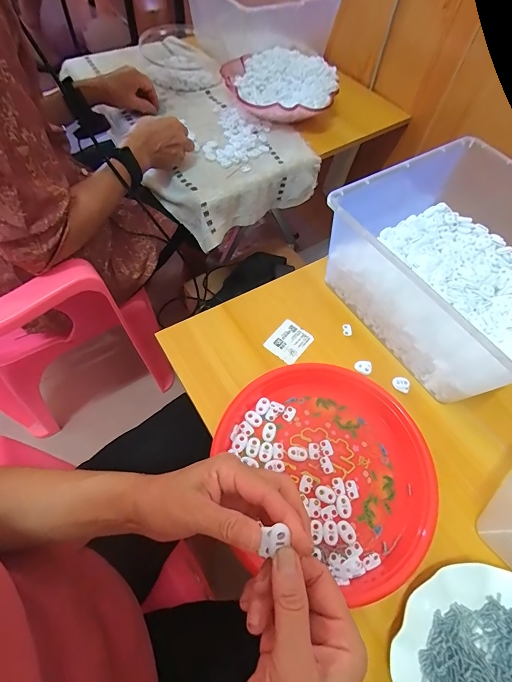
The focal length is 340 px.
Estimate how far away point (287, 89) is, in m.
0.703
